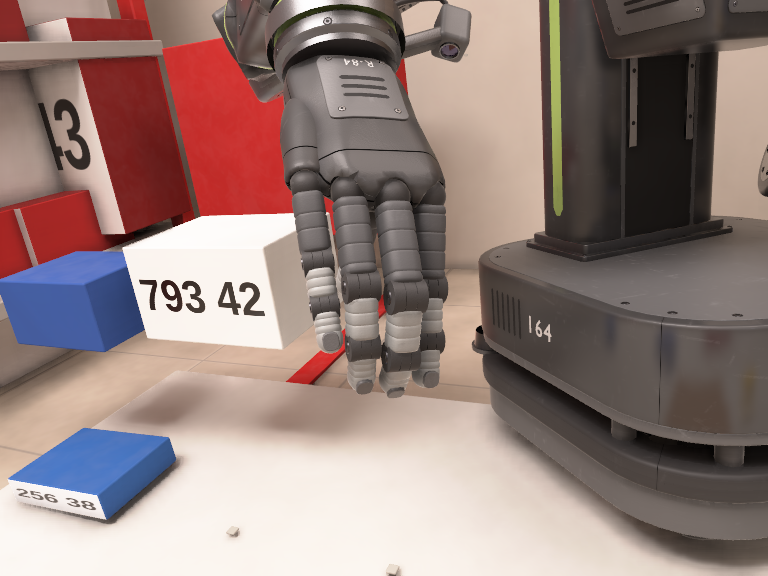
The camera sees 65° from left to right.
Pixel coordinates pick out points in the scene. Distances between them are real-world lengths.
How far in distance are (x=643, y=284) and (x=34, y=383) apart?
3.954ft

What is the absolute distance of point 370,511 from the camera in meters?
0.737

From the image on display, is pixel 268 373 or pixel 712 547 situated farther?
pixel 268 373

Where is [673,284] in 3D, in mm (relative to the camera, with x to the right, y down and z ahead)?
(297, -4, 622)

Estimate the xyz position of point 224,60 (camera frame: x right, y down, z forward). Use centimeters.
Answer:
(-31.3, -44.7, 119.1)

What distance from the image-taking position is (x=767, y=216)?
4.229 feet

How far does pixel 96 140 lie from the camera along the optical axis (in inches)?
50.95

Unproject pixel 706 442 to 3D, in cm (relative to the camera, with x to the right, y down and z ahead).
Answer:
(28.5, 13.6, 53.6)

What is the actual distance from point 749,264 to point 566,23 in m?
0.343

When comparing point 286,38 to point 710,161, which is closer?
point 286,38

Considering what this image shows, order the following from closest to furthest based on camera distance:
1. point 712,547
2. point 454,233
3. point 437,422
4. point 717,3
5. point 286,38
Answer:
1. point 286,38
2. point 717,3
3. point 712,547
4. point 437,422
5. point 454,233

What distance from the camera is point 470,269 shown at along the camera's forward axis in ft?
5.279

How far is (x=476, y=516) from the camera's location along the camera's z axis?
0.706 meters

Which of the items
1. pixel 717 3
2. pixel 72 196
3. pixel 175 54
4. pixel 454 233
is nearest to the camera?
pixel 717 3

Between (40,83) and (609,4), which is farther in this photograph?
(40,83)

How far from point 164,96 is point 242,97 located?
0.360m

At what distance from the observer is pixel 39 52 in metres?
1.156

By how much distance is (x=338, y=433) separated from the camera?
0.908 metres

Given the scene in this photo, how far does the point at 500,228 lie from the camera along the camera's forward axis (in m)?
1.536

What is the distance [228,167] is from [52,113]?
0.414 m

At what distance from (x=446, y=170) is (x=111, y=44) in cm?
81.2

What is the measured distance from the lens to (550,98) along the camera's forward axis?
76.2cm

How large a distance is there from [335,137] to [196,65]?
1.115m
